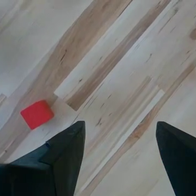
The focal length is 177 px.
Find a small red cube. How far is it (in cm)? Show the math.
Pixel: (36, 114)
Edges: (25, 121), (49, 107)
Size in the image = sqrt((49 - 25)**2 + (121 - 107)**2) = 28 px
Physical size ~ 3.6 cm
Distance from the camera = focal length * physical size / size in the image = 177 * 3.6 / 28 = 22.8 cm
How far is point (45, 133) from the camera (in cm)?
25.9
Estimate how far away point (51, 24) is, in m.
0.25
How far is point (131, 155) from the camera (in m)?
0.28
